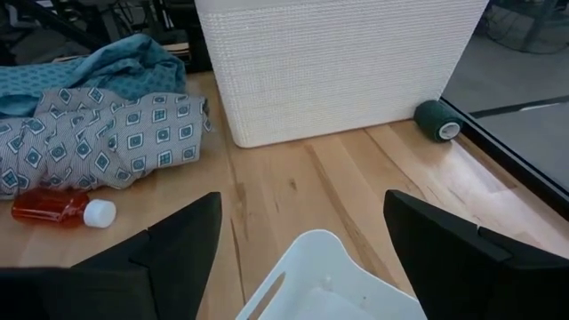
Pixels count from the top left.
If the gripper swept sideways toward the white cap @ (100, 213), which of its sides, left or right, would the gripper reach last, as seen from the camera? Left.
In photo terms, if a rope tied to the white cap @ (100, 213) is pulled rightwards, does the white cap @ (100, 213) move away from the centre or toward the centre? Toward the centre.
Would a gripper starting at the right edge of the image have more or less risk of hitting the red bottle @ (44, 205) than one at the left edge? Less.
